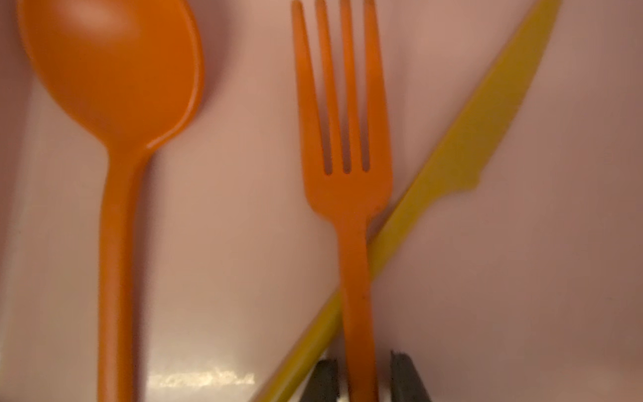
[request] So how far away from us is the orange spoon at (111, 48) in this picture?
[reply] 0.083m
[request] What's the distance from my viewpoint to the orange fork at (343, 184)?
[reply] 0.080m
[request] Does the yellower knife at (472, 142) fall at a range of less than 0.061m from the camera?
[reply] no
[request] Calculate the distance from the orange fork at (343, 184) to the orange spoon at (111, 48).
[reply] 0.062m
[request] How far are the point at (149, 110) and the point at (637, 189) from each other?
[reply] 0.127m
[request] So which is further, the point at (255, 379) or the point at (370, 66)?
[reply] the point at (255, 379)
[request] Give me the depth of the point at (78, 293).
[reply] 0.099m
